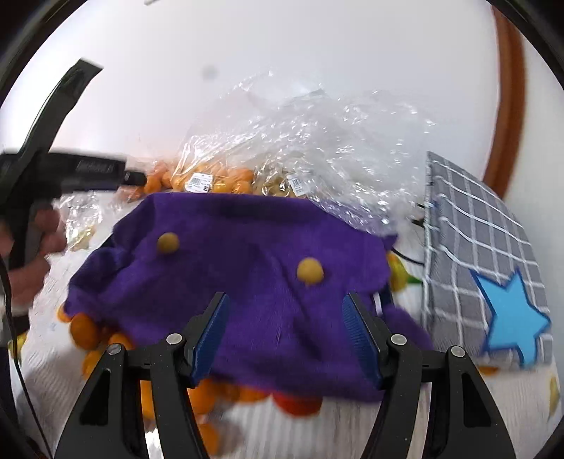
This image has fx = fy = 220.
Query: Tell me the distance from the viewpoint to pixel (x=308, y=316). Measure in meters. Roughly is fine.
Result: About 0.18 m from the camera.
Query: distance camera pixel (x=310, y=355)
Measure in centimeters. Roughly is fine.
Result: Approximately 15 cm.
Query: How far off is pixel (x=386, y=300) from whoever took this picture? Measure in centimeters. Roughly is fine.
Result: Close to 17 cm.
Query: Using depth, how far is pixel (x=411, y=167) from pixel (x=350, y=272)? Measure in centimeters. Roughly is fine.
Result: About 15 cm.
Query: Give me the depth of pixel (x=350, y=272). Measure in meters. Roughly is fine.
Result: About 0.22 m from the camera.
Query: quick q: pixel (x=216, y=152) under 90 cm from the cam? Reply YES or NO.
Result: YES
